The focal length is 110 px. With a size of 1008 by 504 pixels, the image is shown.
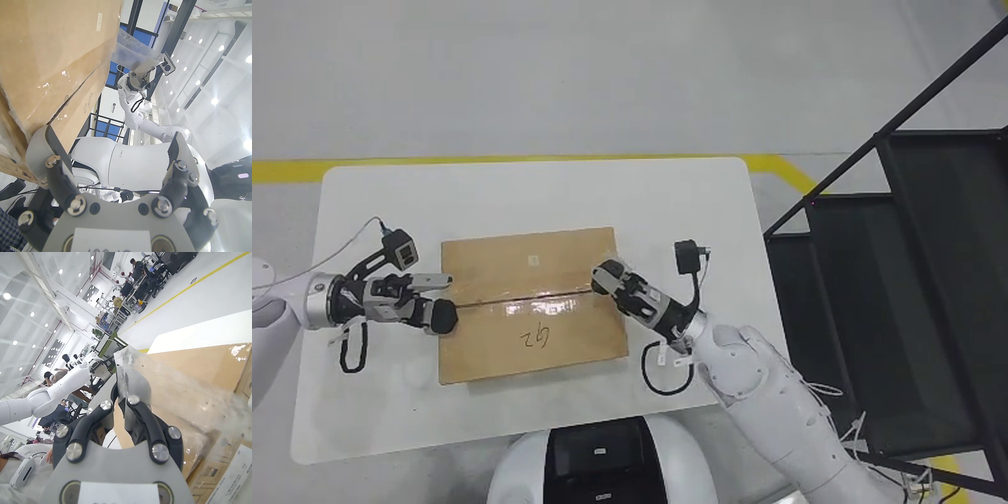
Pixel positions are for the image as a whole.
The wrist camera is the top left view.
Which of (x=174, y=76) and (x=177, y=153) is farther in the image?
(x=174, y=76)

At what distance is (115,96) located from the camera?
3.468m

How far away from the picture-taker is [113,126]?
4.229 m

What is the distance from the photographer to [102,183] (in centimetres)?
51.6

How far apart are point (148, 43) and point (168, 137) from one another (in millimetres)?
2711

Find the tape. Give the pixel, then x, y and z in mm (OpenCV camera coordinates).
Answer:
(136,52), at (28, -199, 309)

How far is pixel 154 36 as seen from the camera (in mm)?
2451

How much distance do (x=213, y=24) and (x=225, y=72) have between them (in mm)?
2370

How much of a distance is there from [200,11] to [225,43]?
1940 mm

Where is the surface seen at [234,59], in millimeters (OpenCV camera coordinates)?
(3787, -2320, 3858)

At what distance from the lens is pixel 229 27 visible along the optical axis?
4005mm

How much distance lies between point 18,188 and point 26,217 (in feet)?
3.027

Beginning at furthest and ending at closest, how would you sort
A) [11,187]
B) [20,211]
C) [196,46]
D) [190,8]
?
[196,46]
[20,211]
[190,8]
[11,187]

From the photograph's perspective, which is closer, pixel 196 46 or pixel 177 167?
pixel 177 167

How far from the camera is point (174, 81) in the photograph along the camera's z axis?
20.776 feet

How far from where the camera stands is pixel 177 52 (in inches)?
245.34

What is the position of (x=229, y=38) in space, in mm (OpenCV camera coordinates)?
(3820, -3222, 4005)

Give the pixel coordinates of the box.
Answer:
(34, 59)

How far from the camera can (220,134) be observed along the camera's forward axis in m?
4.017
